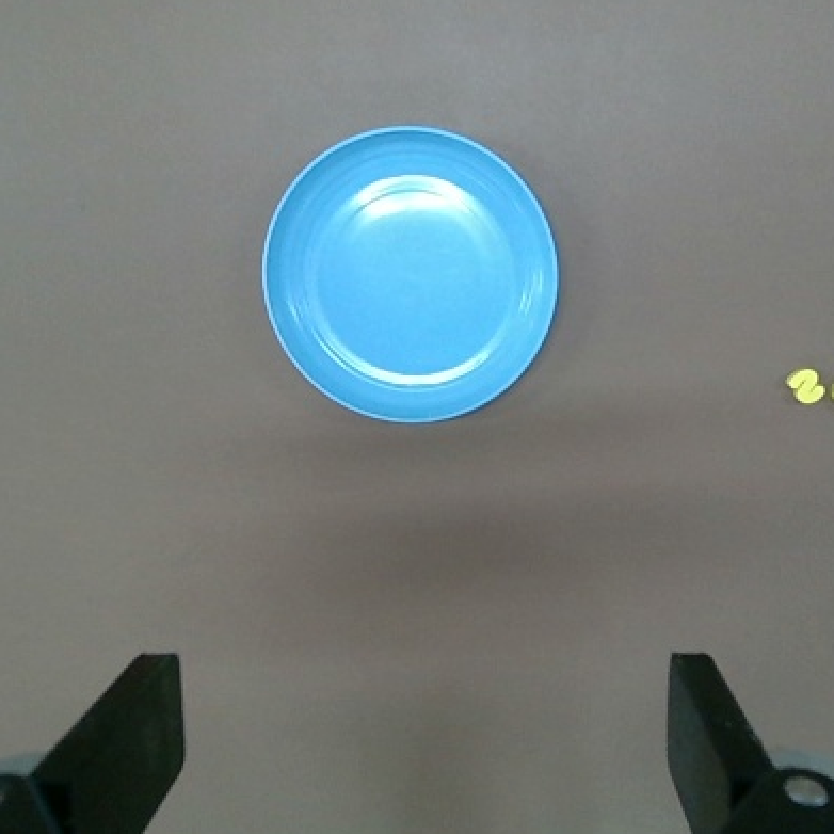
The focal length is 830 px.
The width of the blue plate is 196 mm.
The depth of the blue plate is 566 mm.
